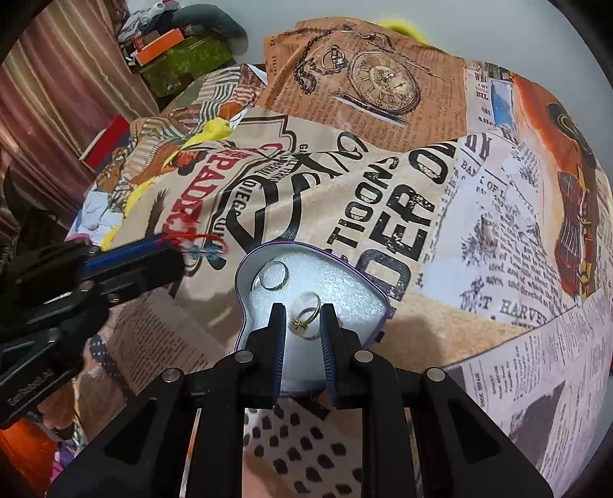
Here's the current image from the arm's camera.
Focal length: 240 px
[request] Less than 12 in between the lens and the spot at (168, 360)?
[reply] Yes.
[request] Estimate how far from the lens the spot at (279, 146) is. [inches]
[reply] About 13.1 in.
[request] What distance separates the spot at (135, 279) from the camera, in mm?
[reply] About 82 mm.
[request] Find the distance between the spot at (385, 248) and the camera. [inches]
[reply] About 6.5 in.
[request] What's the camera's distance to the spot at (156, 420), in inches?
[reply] About 1.7 in.
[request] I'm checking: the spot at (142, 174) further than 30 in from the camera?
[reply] No.
